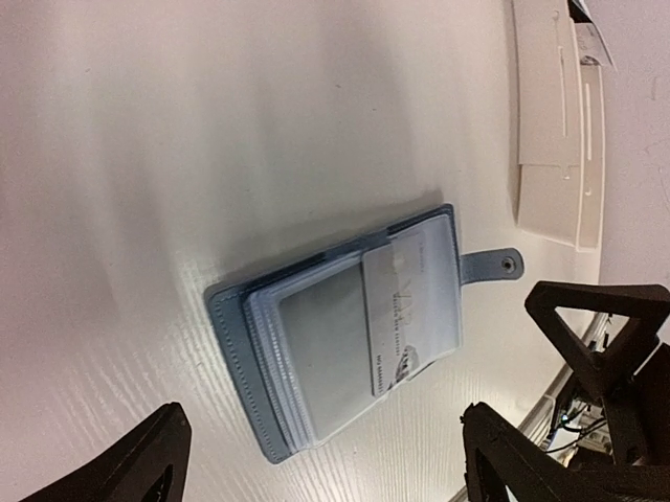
How far is the spot at <317, 463> from me, looking through this camera?
A. 0.133 m
B. 0.092 m
C. 0.273 m
D. 0.190 m
D

I need to know if the spot at <593, 127> is closer than 0.14 m to the camera.
A. Yes
B. No
B

How far does the spot at <320, 380> lie from the point of view of this shot?
A. 0.169 m
B. 0.348 m
A

In this picture, how far from the camera is the spot at <607, 83>?
A. 0.231 m
B. 0.452 m
B

Depth estimate for the spot at <179, 327>, please.
A. 0.068 m
B. 0.033 m
C. 0.137 m
C

What's the range from the camera to the spot at <102, 342>?
A. 0.077 m
B. 0.119 m
B

How far off is the spot at <102, 342> from the spot at <179, 327>?
A. 0.050 m
B. 0.073 m
C. 0.034 m
C

